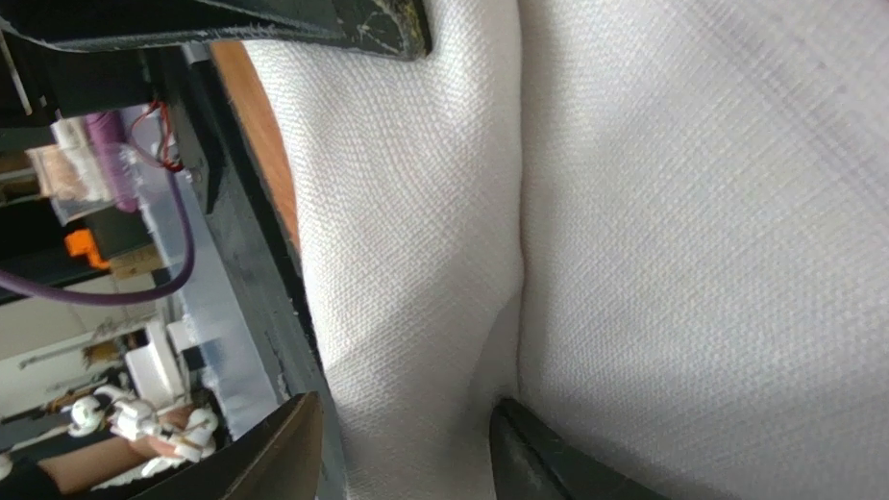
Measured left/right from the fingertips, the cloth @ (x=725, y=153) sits 4.1 centimetres to the right.
